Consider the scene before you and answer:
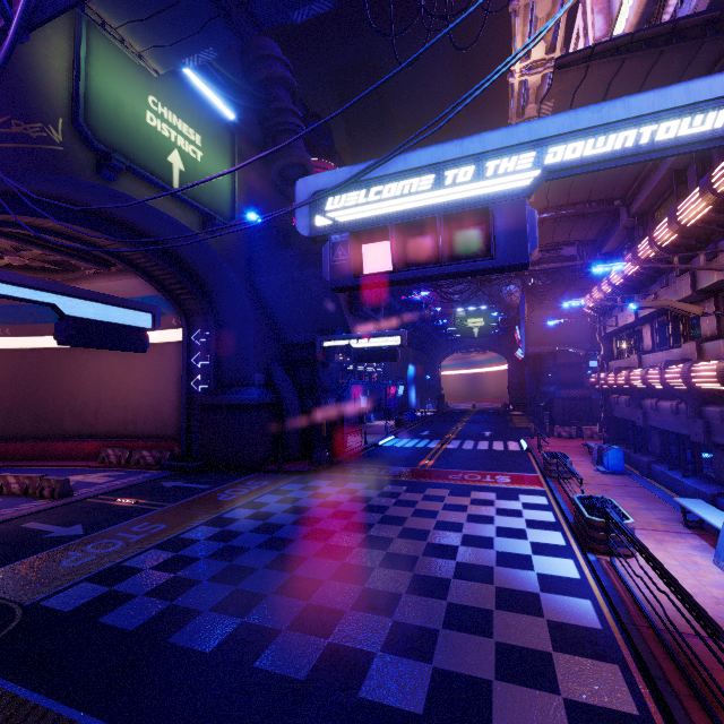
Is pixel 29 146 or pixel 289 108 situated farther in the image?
pixel 289 108

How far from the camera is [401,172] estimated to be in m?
4.68

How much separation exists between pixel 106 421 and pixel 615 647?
2835cm

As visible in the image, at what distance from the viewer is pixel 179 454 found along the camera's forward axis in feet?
73.1

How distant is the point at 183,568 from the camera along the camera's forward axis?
9117mm

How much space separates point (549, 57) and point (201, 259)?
77.6 feet

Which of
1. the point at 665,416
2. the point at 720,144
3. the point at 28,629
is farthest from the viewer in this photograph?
the point at 665,416

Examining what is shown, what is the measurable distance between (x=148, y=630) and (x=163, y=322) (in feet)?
66.5

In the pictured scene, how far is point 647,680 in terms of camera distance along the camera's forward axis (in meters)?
5.37

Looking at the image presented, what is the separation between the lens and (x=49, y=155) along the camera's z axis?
11.6 m

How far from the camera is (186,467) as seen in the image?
1991 cm

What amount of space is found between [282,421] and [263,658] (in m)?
16.3

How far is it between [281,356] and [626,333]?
1940 centimetres

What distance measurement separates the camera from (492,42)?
6450 centimetres

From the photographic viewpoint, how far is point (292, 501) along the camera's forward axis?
1434 cm

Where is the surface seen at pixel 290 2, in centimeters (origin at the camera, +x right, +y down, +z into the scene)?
(-213, -1064, 1072)

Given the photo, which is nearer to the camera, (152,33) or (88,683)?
(88,683)

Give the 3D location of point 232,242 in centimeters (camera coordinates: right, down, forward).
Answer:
(-704, -649, 1969)

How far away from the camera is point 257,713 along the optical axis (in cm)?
498

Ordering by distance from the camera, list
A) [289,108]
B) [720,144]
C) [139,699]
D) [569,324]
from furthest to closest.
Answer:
[569,324], [289,108], [139,699], [720,144]

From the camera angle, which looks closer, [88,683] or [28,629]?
[88,683]

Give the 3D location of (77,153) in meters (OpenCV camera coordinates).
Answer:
(-9.75, -7.15, 12.41)

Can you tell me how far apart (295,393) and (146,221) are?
1170 cm
